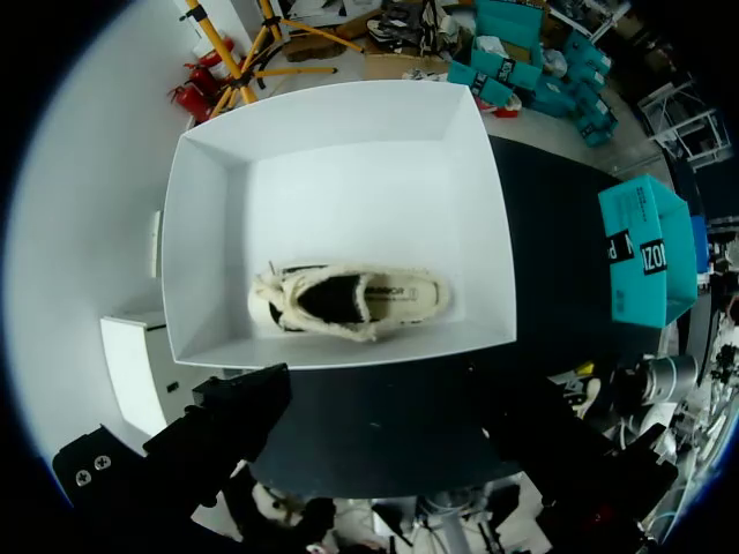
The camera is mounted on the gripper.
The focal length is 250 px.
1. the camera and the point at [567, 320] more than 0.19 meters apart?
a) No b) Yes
b
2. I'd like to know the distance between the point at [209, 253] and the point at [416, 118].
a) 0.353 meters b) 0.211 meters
a
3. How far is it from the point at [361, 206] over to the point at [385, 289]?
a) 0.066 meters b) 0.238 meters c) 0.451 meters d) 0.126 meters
d
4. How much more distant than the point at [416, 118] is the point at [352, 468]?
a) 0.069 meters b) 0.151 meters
a
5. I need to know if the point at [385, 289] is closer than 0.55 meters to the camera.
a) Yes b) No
a
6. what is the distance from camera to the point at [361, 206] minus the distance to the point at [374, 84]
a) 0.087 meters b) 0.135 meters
b
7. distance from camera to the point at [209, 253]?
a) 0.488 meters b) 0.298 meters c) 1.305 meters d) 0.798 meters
b
